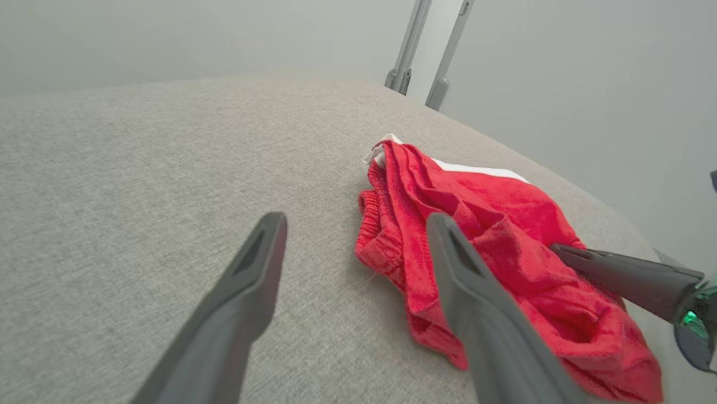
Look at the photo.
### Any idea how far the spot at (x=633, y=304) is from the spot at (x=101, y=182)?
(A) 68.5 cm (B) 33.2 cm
B

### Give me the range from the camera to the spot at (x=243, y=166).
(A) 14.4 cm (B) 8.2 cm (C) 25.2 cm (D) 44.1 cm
C

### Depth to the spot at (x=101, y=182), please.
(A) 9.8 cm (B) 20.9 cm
B

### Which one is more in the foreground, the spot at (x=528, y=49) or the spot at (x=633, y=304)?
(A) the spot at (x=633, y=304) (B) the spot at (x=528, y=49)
A

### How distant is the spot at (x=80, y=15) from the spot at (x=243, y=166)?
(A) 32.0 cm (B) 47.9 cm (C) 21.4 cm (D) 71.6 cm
B

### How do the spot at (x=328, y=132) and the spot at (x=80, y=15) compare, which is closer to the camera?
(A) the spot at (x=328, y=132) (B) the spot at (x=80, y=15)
A

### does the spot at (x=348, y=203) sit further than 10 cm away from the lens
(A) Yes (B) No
A

